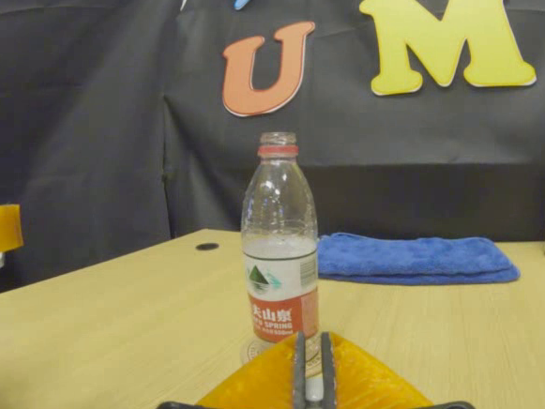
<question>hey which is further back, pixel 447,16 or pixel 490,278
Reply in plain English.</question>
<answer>Pixel 447,16, it's more distant.</answer>
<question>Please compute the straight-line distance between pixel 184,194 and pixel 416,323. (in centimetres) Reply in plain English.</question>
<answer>Close to 78.4 cm.</answer>
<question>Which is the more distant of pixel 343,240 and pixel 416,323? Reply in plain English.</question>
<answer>Pixel 343,240 is the farther one.</answer>
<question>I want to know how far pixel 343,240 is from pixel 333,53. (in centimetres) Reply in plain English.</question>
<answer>About 48.6 cm, straight-line.</answer>
